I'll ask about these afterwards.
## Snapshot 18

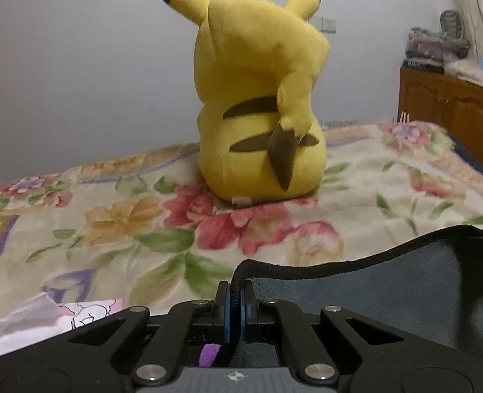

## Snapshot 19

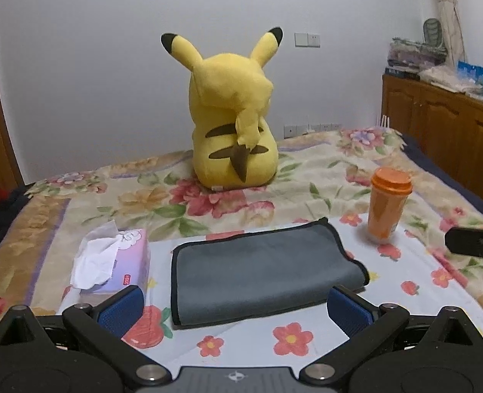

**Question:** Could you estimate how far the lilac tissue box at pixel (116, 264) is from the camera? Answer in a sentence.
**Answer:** The range from the camera to the lilac tissue box at pixel (116, 264) is 396 mm.

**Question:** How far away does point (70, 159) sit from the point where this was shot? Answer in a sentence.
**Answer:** Point (70, 159) has a depth from the camera of 1591 mm.

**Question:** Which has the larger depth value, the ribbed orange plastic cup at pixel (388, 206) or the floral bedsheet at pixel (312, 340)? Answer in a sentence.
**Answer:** Of the ribbed orange plastic cup at pixel (388, 206) and the floral bedsheet at pixel (312, 340), the one sitting further away is the ribbed orange plastic cup.

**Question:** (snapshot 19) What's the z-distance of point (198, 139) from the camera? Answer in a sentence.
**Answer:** The depth of point (198, 139) is 768 mm.

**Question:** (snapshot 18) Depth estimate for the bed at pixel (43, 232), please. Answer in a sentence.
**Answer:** Measured from the camera, the bed at pixel (43, 232) is 412 mm away.

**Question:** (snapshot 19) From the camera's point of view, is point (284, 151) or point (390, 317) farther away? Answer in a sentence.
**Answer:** Seen from the camera, of point (390, 317) and point (284, 151) the further one is point (284, 151).

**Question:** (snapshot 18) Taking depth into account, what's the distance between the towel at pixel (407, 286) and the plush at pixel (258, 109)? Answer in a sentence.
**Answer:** The segment joining the towel at pixel (407, 286) and the plush at pixel (258, 109) has a length of 334 mm.

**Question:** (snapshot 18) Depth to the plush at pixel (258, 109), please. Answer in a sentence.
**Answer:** The plush at pixel (258, 109) lies at roughly 436 mm from the camera.

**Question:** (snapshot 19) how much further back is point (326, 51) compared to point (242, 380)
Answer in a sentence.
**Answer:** The depth gap between point (242, 380) and the farther point (326, 51) is 1563 mm.

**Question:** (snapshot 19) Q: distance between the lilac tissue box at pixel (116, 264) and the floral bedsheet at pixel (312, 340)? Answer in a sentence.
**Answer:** The direct distance between the lilac tissue box at pixel (116, 264) and the floral bedsheet at pixel (312, 340) works out to 305 mm.

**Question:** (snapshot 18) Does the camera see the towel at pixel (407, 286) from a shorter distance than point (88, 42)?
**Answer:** yes

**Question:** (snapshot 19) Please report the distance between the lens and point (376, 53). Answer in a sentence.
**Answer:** From where the picture was taken, point (376, 53) is about 1654 mm away.

